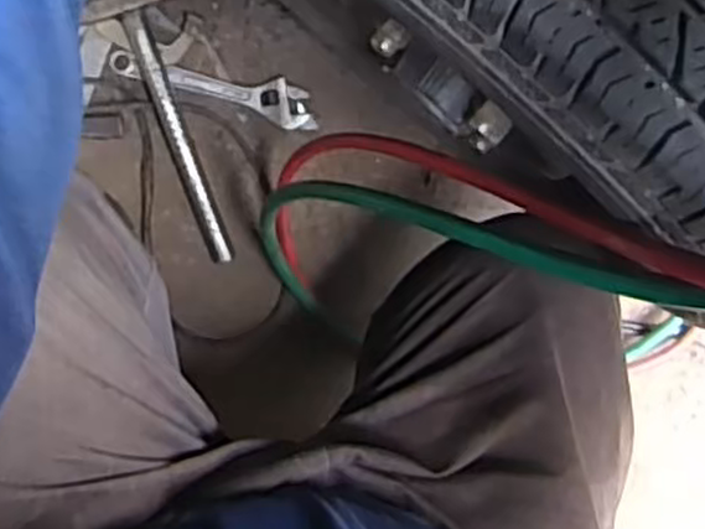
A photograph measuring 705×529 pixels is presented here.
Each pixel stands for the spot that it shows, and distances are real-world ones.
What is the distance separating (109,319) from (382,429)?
210 mm

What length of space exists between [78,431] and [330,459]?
0.508ft

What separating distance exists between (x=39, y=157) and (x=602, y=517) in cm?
46.6

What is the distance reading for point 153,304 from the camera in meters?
0.572

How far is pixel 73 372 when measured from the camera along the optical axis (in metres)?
0.462

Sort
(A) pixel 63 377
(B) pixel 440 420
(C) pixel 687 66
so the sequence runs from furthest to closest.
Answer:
1. (B) pixel 440 420
2. (A) pixel 63 377
3. (C) pixel 687 66

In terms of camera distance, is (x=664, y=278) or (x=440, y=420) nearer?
(x=664, y=278)

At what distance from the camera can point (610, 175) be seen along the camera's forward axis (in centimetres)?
38.2

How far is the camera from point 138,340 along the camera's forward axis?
1.684ft

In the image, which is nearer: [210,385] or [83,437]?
[83,437]

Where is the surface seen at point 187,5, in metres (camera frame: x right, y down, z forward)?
(-0.167, -0.263, 0.925)

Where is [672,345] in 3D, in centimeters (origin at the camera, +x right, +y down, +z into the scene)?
(34.5, 8.7, 96.2)

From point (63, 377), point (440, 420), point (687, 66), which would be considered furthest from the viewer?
point (440, 420)

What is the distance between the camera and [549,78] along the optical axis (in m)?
0.353

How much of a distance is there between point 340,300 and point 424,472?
37.1 cm

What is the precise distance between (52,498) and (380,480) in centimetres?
20.9

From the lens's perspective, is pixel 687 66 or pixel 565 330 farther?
pixel 565 330

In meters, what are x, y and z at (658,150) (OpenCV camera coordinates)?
(0.123, -0.046, 0.358)

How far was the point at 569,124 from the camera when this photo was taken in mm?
370

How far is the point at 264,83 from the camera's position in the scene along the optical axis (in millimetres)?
928

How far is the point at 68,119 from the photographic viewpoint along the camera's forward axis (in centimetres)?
32.9

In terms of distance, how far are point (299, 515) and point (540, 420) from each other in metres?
0.192

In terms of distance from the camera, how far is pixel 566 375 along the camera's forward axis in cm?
61.3
